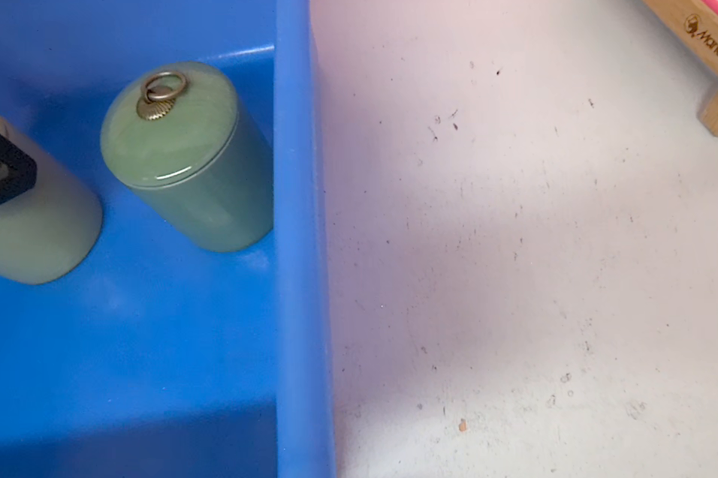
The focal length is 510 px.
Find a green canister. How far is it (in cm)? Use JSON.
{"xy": [184, 146], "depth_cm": 27.4}
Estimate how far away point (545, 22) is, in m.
0.398
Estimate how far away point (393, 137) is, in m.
0.368
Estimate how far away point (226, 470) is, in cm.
28.8
